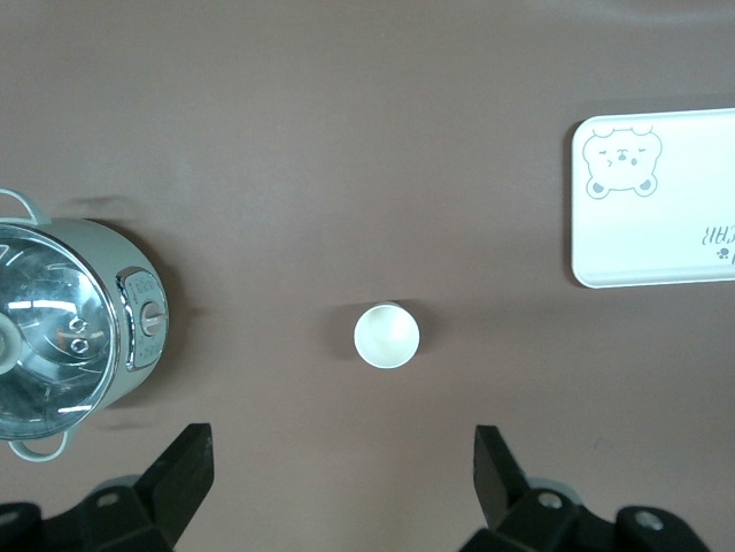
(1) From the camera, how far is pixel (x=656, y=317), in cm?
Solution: 60.7 centimetres or so.
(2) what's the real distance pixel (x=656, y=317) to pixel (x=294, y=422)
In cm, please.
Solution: Best guess: 52.3 centimetres.
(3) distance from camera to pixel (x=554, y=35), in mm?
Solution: Pixel (x=554, y=35) sits about 560 millimetres away.
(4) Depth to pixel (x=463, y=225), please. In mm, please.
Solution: It's 593 millimetres away.
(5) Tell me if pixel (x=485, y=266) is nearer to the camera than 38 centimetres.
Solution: no
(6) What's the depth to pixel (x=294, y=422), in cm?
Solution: Approximately 63.2 centimetres.
